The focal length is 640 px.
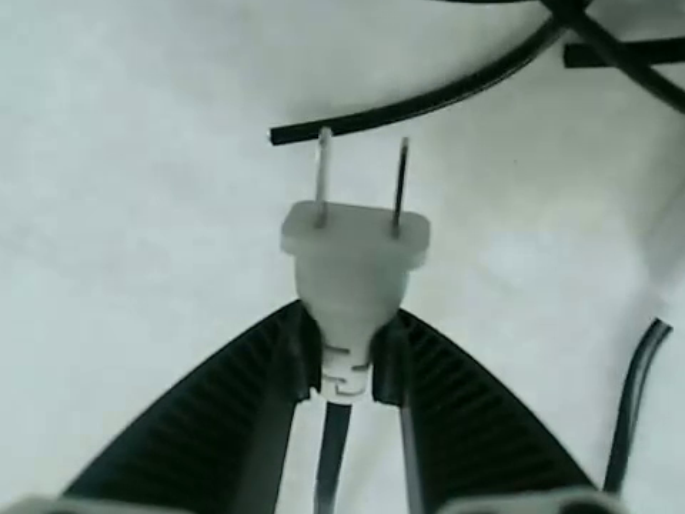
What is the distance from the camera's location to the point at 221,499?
0.272 feet

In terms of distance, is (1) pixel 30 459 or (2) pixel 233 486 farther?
(1) pixel 30 459

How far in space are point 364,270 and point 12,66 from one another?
0.101 metres

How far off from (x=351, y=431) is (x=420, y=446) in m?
0.109

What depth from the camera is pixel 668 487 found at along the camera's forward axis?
197mm

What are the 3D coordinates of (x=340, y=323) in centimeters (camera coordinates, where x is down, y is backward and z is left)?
(1.3, -12.6, 0.0)

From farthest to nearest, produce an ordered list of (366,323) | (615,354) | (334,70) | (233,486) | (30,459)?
(30,459)
(615,354)
(334,70)
(366,323)
(233,486)

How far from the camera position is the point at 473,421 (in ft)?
0.313

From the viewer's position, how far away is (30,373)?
19.7cm

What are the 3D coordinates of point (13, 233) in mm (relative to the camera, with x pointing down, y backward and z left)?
(-6, -175, 87)

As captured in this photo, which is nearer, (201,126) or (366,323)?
(366,323)

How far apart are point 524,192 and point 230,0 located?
8.3 cm

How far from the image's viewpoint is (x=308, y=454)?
0.670ft

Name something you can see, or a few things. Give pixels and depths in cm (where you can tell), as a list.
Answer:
- white two-prong plug (354, 250): 11.8 cm
- black cable (368, 120)

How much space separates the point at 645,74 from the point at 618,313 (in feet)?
0.213

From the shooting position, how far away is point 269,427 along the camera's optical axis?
0.104 metres

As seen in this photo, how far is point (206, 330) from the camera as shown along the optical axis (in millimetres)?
184

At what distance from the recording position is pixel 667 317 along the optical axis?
0.169 meters
